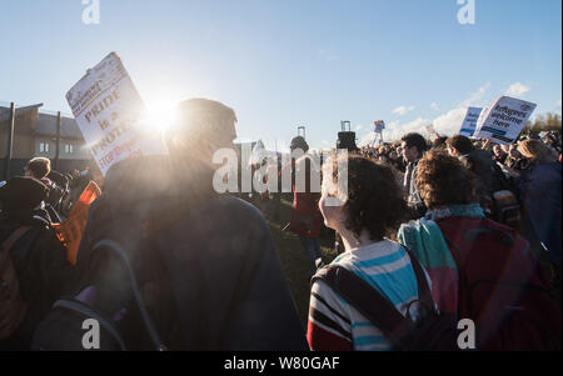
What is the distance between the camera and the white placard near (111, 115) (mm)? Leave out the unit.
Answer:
1498
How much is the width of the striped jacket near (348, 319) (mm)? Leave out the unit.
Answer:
395
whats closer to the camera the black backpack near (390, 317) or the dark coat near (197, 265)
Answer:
dark coat
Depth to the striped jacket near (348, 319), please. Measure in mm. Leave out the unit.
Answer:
1041
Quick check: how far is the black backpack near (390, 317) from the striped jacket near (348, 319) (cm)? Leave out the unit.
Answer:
11.9
